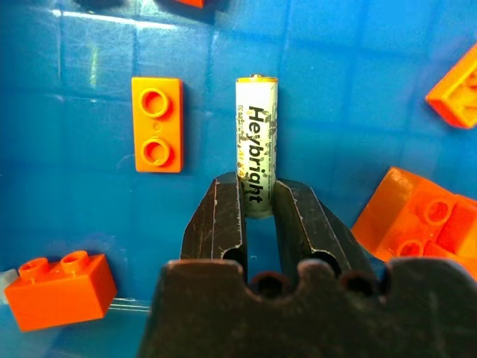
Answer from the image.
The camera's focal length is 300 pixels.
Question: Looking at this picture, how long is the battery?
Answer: Probably 52 mm.

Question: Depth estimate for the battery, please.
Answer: 105 mm.

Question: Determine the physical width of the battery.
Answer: I'd estimate 14 mm.

